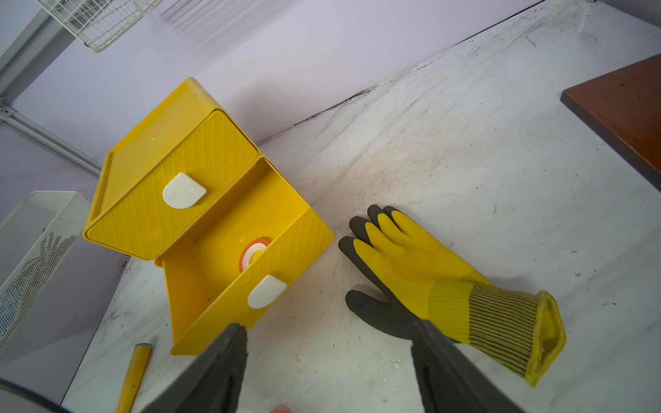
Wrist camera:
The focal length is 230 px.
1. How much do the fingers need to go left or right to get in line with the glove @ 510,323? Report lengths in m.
Probably 0.149 m right.
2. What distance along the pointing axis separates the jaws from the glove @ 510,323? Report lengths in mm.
Around 66 mm to go.
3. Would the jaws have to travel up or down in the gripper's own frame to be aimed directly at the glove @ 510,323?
You'd move down.
